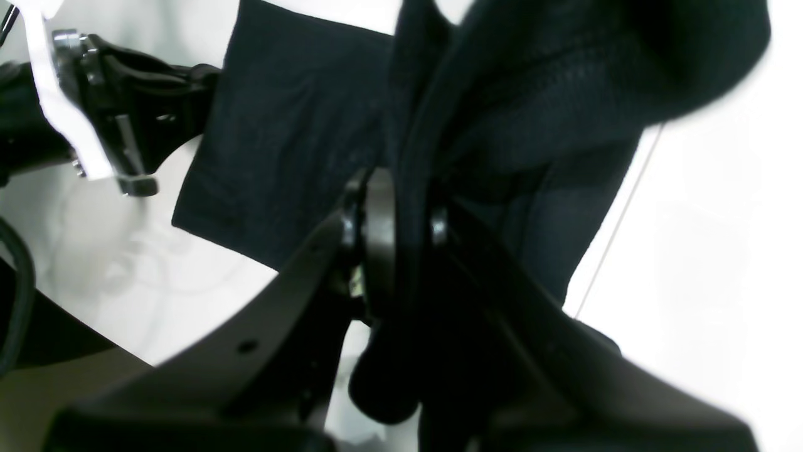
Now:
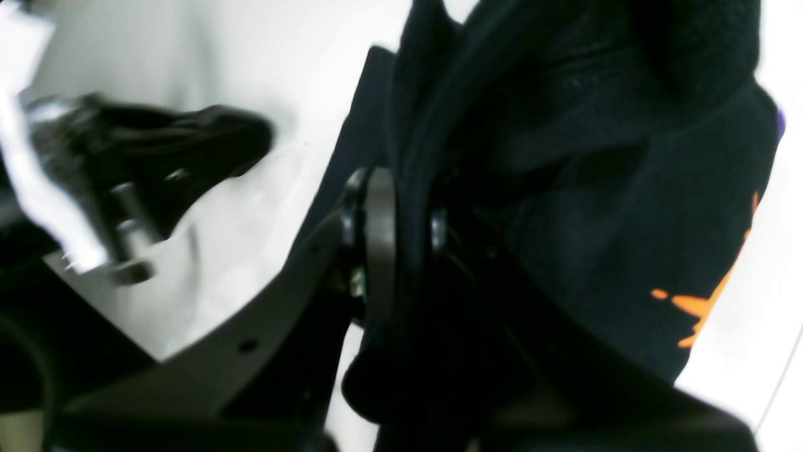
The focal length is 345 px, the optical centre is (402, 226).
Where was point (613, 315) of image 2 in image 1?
hidden
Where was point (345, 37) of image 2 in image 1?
out of view
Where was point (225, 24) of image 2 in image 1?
out of view
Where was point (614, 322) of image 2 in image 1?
hidden
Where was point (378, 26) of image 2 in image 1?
out of view
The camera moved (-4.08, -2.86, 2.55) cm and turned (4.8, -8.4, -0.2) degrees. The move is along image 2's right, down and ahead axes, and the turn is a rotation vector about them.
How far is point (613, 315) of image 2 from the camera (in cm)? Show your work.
Same point in image 1: hidden, so can't triangulate
Depth by eye ≈ 16.6 cm
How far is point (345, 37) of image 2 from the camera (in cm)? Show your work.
Same point in image 1: out of view, so can't triangulate
Depth by eye ≈ 25.5 cm
